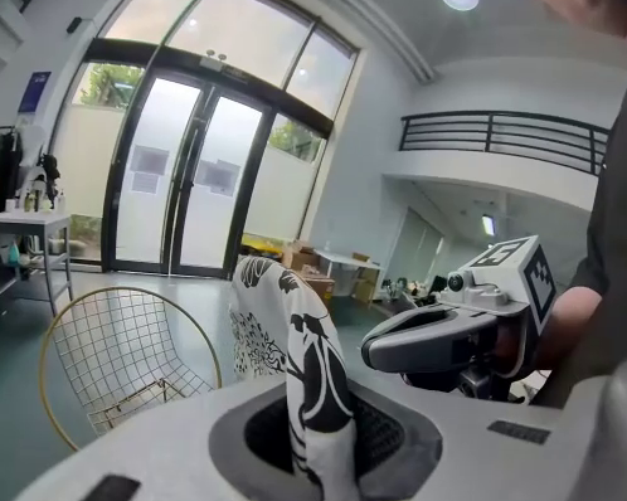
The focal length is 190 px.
In this photo, of the point at (184, 169) and the point at (424, 270), the more distant one is the point at (424, 270).
The distance between the lens and the point at (223, 191) is 2.29 meters.
Between the point at (440, 237) and the point at (223, 191), the distance is 6.80 meters.
From the lens, the point at (193, 134) is about 1.87 meters away.
